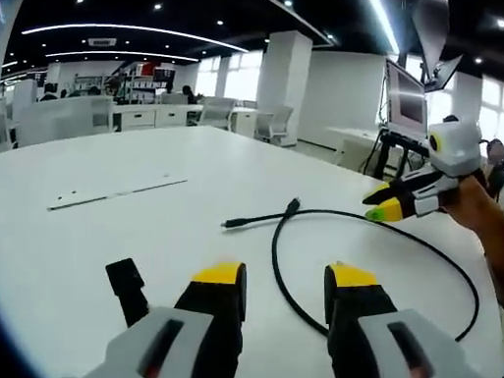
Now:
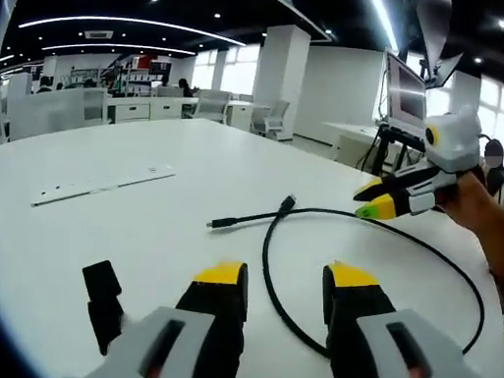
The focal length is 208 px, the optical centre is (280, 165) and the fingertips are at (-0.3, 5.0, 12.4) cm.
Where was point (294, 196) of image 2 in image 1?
[299, 199]
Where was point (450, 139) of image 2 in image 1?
[452, 146]
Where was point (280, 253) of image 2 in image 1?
[288, 251]
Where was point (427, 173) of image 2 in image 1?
[431, 177]
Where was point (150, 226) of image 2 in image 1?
[167, 227]
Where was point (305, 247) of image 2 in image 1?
[310, 245]
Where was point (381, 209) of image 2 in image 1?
[389, 212]
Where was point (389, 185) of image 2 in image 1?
[396, 189]
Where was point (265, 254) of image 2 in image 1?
[274, 251]
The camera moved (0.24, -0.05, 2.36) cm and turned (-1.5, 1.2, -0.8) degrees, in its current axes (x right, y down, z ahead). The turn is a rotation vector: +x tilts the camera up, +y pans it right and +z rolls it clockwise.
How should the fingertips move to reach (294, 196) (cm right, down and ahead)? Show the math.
In image 1: (299, 199)
Lens distortion: small
Without the rotation = (299, 199) rotated by (1.5, -1.2, 0.8) degrees = (294, 194)
Disparity in y = 194 - 196 = -2 px, too small to triangulate
Estimated depth ~ 31.7 cm
Right of the camera ~ 2.1 cm
Down from the camera ~ 4.9 cm
From the fingertips = (right, down, depth) - fingertips = (2.1, 4.9, 31.7) - (-0.3, 5.0, 12.4) = (2.4, -0.1, 19.3) cm
Between the fingers? no
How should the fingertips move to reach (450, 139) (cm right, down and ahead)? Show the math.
In image 1: (452, 146)
Lens distortion: too large to triangulate
Estimated depth ~ 17.6 cm
Right of the camera ~ 19.2 cm
Down from the camera ~ -2.9 cm
From the fingertips = (right, down, depth) - fingertips = (19.2, -2.9, 17.6) - (-0.3, 5.0, 12.4) = (19.5, -7.9, 5.2) cm
Between the fingers? no
